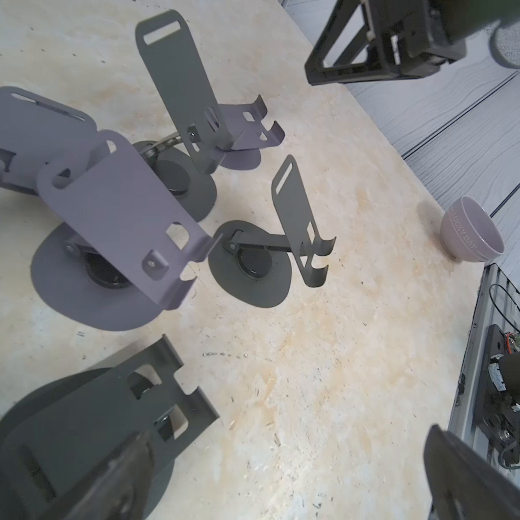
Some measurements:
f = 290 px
**Question:** Work out how far the gripper fingertips are from the dark stand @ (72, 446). Roughly is fine. Say it as you would aloud.
**Answer:** eleven centimetres

